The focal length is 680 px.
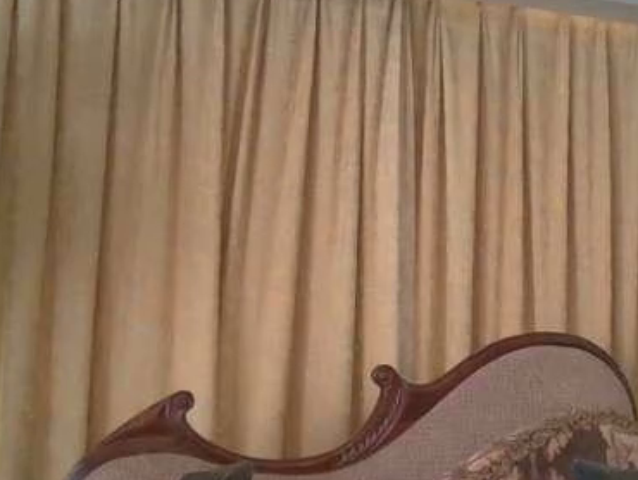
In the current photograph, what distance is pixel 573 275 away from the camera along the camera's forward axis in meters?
2.583

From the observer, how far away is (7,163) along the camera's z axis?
90.76 inches

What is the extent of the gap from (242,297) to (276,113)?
26.06 inches

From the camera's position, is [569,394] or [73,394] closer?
[569,394]

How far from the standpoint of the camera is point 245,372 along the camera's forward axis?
7.673 ft

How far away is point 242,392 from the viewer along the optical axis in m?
2.329

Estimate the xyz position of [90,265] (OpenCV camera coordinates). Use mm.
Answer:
(-744, 87, 2302)

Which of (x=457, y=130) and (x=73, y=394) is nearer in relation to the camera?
(x=73, y=394)

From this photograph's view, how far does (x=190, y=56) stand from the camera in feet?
8.044

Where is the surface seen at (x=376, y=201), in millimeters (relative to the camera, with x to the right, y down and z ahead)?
(209, -136, 2464)

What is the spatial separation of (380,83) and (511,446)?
1421mm

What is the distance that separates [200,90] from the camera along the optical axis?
243.5 cm

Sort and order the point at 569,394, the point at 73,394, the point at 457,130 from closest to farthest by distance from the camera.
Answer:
the point at 569,394
the point at 73,394
the point at 457,130

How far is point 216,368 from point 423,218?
36.22 inches

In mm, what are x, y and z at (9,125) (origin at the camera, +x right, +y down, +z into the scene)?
(-988, -360, 2322)

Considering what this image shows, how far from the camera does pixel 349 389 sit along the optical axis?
2.338 meters

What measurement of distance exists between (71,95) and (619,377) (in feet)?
6.479

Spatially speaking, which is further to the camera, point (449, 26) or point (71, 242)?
point (449, 26)

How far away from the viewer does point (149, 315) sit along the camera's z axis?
91.32 inches

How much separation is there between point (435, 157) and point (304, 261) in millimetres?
632

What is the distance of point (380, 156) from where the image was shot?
249.0cm

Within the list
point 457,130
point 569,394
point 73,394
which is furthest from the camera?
point 457,130

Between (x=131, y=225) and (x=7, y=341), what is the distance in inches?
21.08
